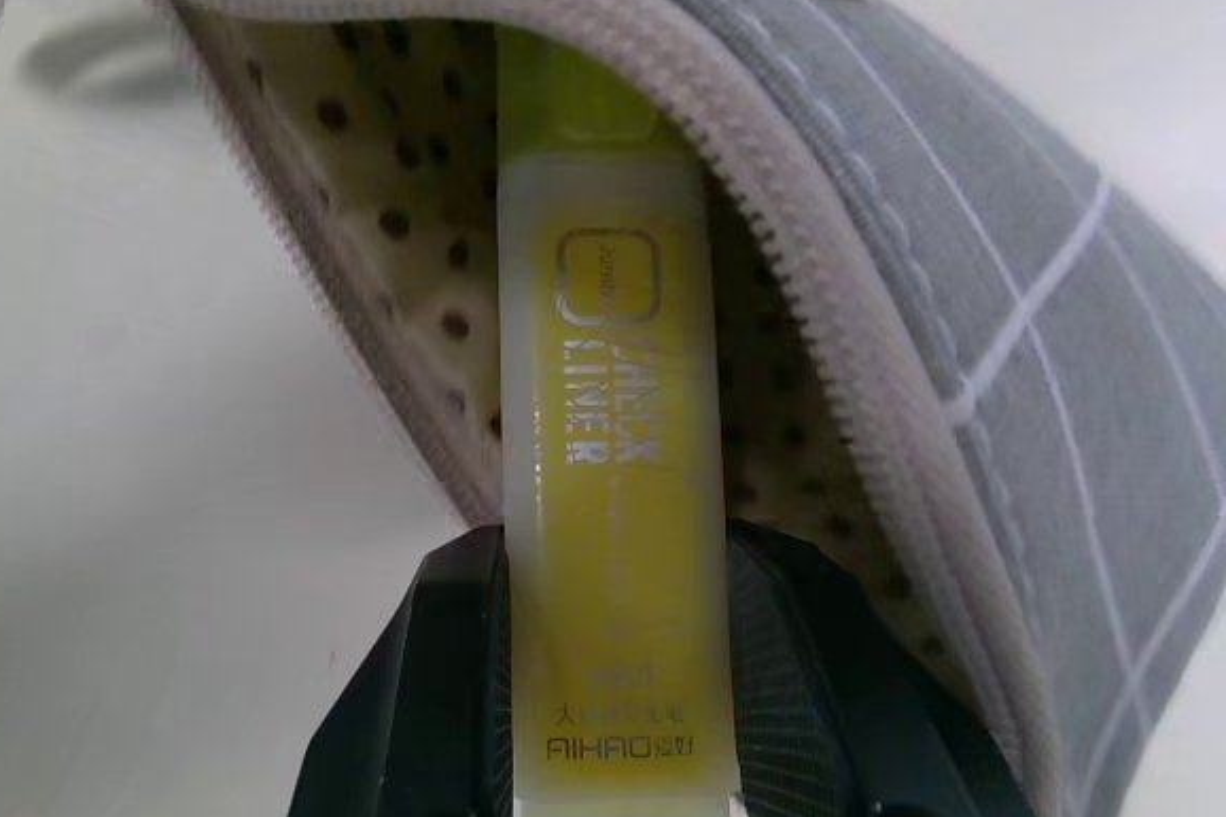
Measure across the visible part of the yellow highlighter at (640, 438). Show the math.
Actual size ≈ 2.3 cm
Edges: (504, 444), (720, 436)
Size in the image = √((720 - 504)² + (444 - 436)²) = 216 px
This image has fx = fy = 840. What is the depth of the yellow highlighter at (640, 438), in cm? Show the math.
Distance = focal length × actual size / size in the image = 840 × 2.3 / 216 = 8.9 cm
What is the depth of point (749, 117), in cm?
6.3
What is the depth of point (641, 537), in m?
0.088
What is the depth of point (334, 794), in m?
0.061
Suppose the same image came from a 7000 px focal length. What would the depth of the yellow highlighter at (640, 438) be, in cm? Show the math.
Distance = focal length × actual size / size in the image = 7000 × 2.3 / 216 = 74.5 cm
